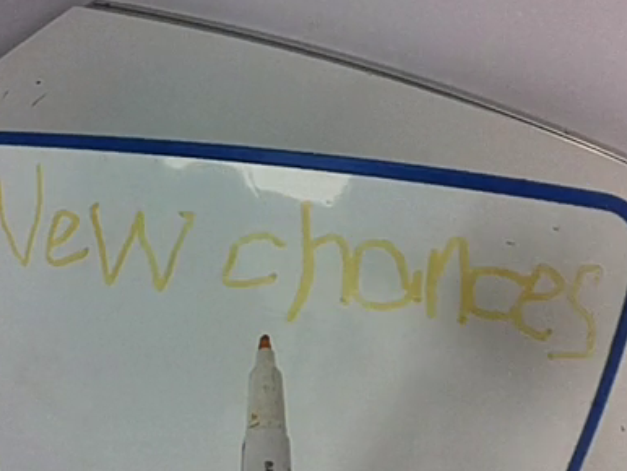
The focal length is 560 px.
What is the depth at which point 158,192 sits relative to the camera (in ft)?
0.668

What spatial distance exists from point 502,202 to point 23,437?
0.847ft

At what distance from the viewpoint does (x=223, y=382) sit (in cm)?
22.0

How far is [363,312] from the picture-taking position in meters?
0.201

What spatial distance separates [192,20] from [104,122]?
0.239 m

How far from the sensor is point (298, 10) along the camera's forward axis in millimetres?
609

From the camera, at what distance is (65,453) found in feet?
0.830

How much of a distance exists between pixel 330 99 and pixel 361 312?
14.47 inches

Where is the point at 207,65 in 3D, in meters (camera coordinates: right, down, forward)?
(-0.114, -0.187, 0.588)

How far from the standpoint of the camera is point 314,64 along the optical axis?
0.574 m

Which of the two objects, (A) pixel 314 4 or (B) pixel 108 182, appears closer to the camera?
(B) pixel 108 182

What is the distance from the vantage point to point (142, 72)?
592 mm

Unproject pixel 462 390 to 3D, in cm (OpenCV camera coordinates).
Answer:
(5.6, 5.8, 20.0)

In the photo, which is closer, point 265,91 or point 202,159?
point 202,159

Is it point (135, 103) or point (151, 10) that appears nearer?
point (135, 103)

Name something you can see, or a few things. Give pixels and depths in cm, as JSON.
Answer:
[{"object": "whiteboard", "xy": [437, 429], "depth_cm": 20.7}, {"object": "marker", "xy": [267, 436], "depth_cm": 9.8}]

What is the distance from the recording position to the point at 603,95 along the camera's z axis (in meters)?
0.471

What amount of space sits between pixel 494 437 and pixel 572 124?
16.10 inches
